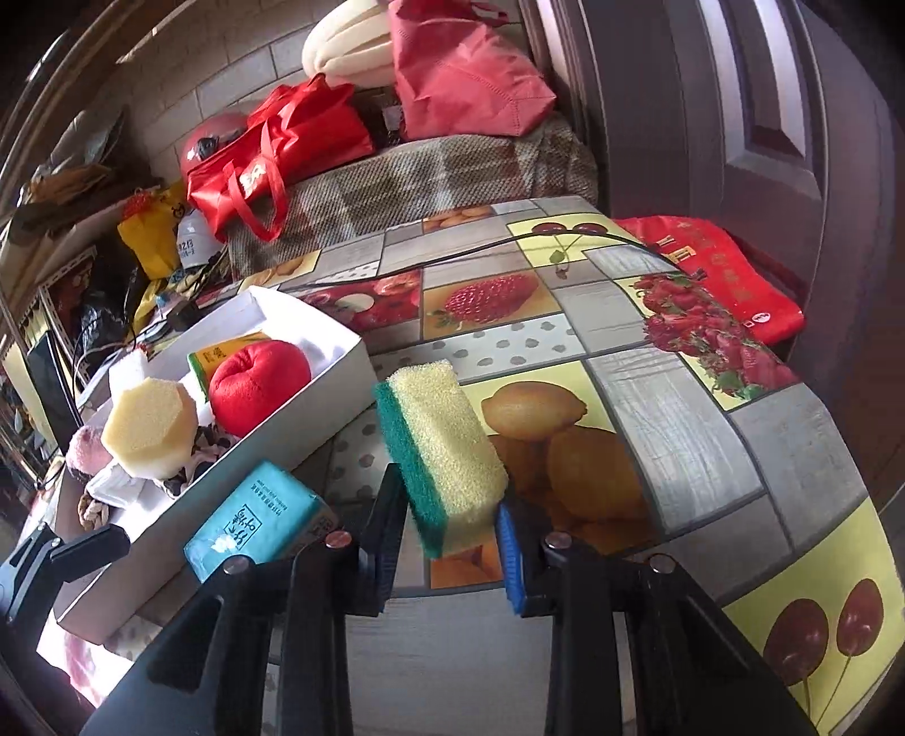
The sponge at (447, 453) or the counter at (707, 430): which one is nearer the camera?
the sponge
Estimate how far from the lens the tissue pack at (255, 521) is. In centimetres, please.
13.0 centimetres
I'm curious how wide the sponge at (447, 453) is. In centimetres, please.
2.9 centimetres
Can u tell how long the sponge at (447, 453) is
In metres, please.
0.065 metres
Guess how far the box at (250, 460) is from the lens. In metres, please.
0.156 metres
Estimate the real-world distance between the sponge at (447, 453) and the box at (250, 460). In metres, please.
0.116 metres
